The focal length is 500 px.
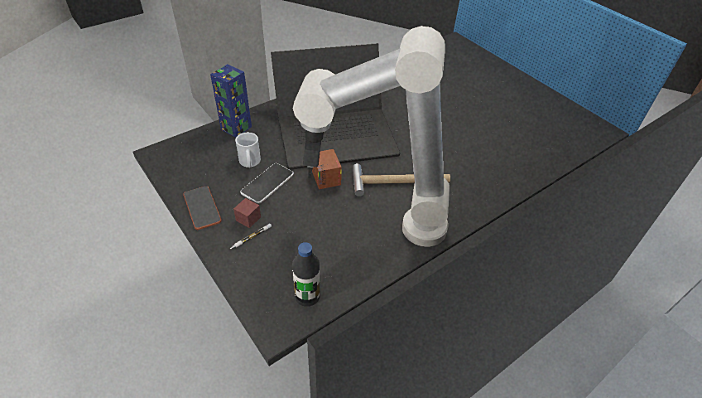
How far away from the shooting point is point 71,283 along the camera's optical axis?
1938mm

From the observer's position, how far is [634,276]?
205.7 cm

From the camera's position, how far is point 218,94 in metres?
1.518

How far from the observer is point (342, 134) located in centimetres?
161.6

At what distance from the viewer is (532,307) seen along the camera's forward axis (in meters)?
1.388

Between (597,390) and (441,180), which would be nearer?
(441,180)

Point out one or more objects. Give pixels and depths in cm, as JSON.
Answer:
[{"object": "mug", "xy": [247, 152], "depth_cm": 145.1}, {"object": "hammer", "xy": [380, 179], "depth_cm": 146.6}, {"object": "box", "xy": [328, 170], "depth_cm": 141.4}, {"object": "bottle", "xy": [306, 276], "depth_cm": 109.8}]

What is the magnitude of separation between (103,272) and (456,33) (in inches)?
69.14

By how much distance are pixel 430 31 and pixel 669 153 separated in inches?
28.60

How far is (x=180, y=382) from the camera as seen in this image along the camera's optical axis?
1.685 m

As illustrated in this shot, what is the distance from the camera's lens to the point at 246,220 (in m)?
1.330

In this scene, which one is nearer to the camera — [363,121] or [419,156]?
[419,156]

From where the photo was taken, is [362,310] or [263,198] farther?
[263,198]

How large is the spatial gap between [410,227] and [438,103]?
39.0 centimetres

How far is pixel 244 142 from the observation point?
4.984ft

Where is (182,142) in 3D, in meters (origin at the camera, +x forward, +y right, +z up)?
(1.583, -0.536, 0.180)

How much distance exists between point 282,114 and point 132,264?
3.032 ft

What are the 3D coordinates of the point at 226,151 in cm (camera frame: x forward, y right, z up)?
(156.0, -39.1, 14.9)
